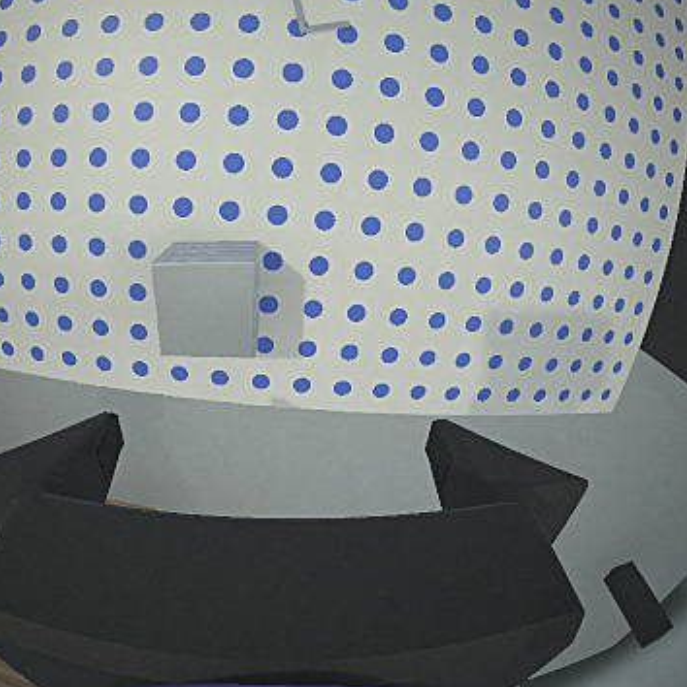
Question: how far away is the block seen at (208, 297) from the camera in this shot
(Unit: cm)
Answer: 16.7 cm

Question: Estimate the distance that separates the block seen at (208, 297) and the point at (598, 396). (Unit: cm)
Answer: 29.4 cm

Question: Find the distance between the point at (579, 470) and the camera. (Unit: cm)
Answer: 157.5 cm

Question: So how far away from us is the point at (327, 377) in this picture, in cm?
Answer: 24.4 cm

